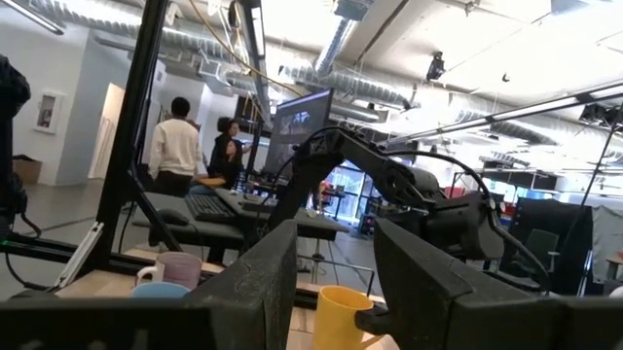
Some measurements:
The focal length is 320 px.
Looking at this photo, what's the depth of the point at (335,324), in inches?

Around 17.5in

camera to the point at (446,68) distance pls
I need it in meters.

Around 4.026m

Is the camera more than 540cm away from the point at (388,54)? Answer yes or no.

No

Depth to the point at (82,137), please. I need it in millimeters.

Around 4676mm

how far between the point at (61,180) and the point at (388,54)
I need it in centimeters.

Around 489.6cm

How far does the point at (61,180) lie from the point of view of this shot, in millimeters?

Around 4490mm

